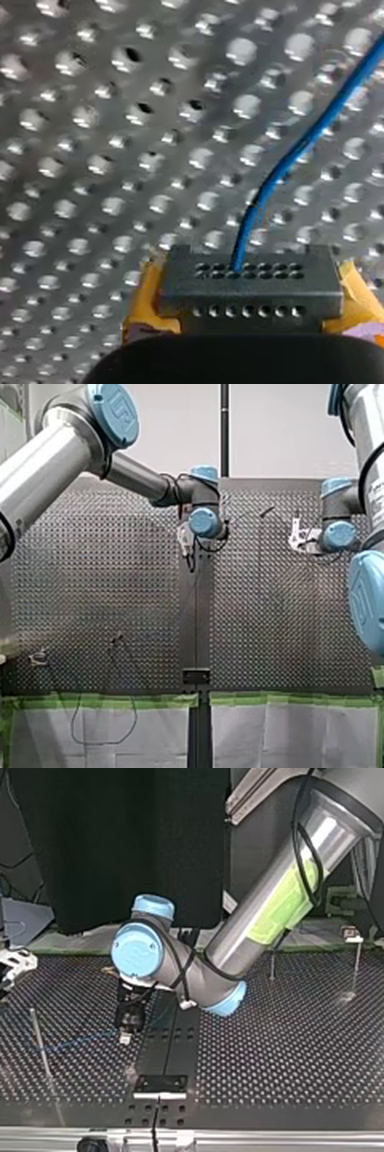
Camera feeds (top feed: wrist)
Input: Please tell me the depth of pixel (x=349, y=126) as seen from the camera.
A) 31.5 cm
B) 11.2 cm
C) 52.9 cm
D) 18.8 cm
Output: D
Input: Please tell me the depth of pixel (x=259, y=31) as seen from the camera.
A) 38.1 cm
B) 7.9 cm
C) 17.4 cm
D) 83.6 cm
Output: C
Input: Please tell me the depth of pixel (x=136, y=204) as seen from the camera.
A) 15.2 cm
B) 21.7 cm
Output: B
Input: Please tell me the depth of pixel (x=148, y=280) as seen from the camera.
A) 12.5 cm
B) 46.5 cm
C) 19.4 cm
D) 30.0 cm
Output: A
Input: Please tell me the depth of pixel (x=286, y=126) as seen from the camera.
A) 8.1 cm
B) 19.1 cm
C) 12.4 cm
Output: B
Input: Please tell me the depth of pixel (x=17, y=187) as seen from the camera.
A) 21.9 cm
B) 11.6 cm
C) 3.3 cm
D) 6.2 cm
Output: A
